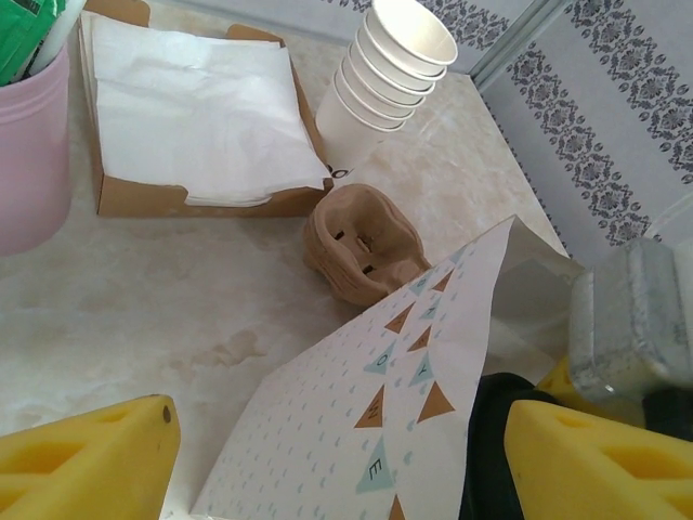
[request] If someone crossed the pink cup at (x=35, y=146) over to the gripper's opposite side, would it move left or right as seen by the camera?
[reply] Right
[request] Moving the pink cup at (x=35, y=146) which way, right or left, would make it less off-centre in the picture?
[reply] Right
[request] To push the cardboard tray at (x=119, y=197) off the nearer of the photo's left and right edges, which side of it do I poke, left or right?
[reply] Right
